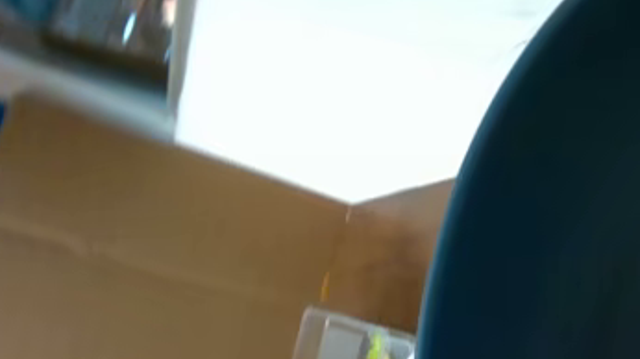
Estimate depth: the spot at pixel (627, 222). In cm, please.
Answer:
11.6 cm
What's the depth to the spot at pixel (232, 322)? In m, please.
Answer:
1.137 m
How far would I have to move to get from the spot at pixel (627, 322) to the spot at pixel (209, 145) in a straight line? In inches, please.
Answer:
40.2 in
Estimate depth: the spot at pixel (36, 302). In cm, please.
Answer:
106.4 cm
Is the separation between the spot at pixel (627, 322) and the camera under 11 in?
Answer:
yes
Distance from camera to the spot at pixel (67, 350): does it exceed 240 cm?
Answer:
no
